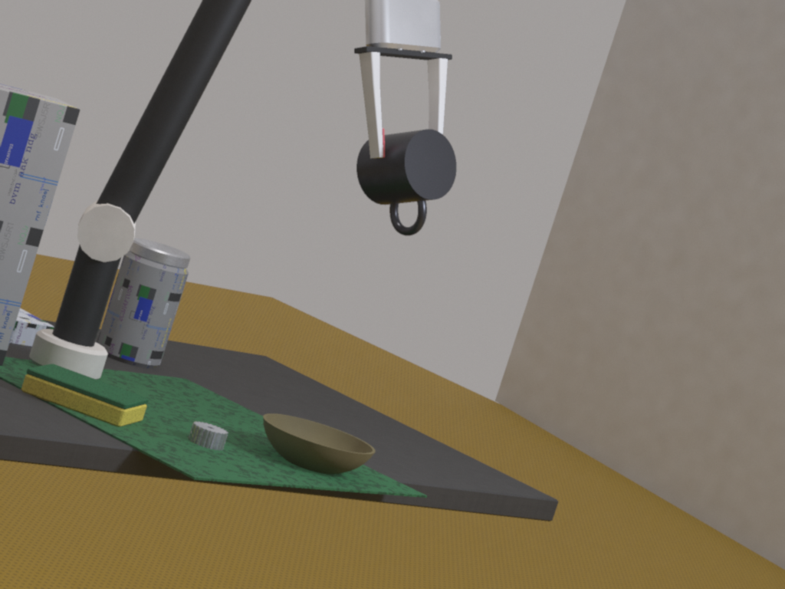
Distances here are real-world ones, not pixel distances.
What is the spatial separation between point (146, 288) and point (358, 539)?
9.168ft

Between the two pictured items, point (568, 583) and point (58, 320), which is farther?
point (568, 583)

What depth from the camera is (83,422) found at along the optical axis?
2.707 metres

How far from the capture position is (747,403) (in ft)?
24.430

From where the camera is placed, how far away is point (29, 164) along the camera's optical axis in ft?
9.200

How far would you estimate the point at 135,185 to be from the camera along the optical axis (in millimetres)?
2901

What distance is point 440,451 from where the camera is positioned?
10.536 feet

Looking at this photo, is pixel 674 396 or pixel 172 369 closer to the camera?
pixel 172 369

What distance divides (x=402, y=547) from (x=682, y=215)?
2.297 meters

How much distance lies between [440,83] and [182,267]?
39.3 centimetres

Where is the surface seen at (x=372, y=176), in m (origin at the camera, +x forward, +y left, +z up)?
(2.927, 0.022, 0.130)

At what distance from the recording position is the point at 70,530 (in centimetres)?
510.2

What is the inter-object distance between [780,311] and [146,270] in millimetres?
4516

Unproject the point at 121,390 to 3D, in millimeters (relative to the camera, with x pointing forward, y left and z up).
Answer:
(2791, 283, -101)

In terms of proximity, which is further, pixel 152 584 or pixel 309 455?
pixel 152 584

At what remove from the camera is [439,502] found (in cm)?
299.7

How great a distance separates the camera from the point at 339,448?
289.4 cm
